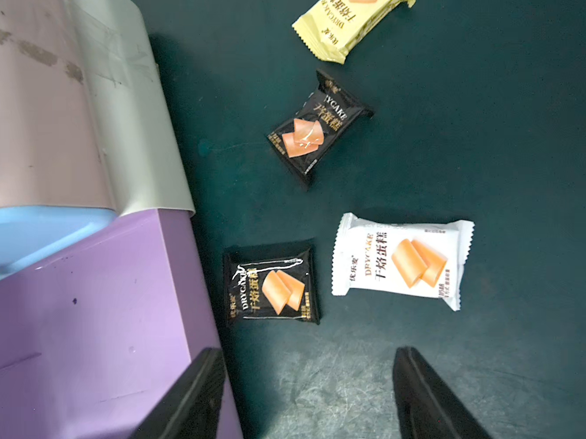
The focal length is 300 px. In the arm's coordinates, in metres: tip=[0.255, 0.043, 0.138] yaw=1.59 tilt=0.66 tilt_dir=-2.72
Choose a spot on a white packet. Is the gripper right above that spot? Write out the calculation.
White packet: at (402, 258)
Spot straight below the gripper: (354, 304)
Gap right in the image ≈ 0.034 m
Gap up in the image ≈ 0.031 m
Image right, in the arm's axes = (cos(yaw), sin(yaw)) = (cos(1.59), sin(1.59)) = (-0.019, 1.000)
Image up, in the arm's axes = (-sin(yaw), cos(yaw)) = (-1.000, -0.019)
Move = gap right * image right + gap up * image up = 0.034 * (-0.019, 1.000) + 0.031 * (-1.000, -0.019) = (-0.032, 0.033) m
New position = tip + move = (0.255, 0.043) + (-0.032, 0.033) = (0.223, 0.076) m
Length of the move = sqrt((-0.032)^2 + 0.033^2) = 0.046 m
Lined up (within 0.02 m)? 0.046 >= 0.02, so no
